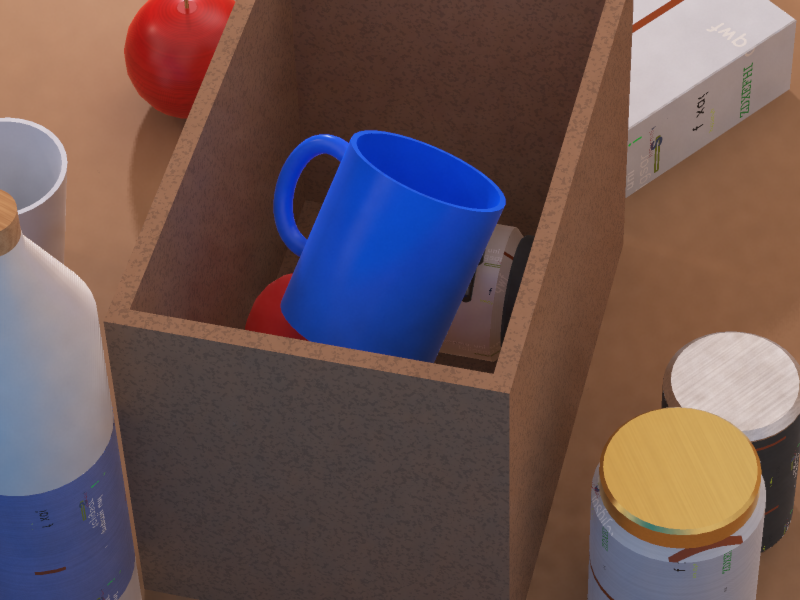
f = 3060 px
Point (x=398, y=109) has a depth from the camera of 1.74m.
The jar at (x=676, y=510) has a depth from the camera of 1.50m.
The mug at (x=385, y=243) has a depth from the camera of 1.50m.
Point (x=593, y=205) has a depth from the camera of 1.62m.
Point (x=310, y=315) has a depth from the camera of 1.53m.
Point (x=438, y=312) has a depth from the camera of 1.53m.
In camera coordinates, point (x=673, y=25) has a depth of 1.82m.
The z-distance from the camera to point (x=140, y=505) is 1.58m.
